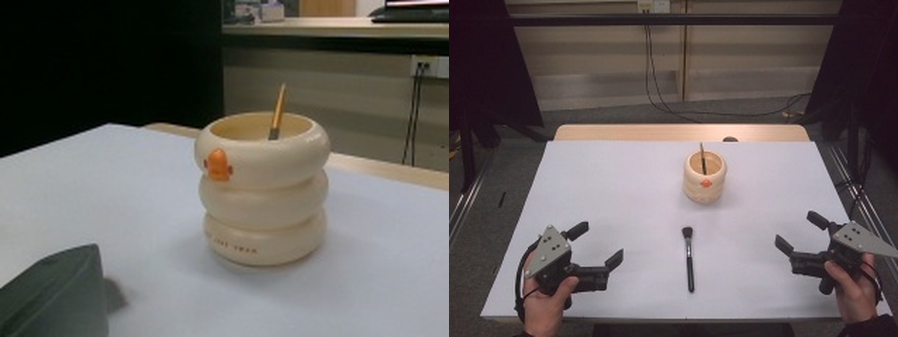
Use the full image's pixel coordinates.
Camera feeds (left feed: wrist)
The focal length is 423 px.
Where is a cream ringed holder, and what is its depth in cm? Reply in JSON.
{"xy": [265, 188], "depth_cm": 29.3}
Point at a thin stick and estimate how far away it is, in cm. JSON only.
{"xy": [278, 112], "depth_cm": 34.6}
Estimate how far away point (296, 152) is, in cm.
28.8
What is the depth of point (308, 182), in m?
0.307
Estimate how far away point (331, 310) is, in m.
0.284
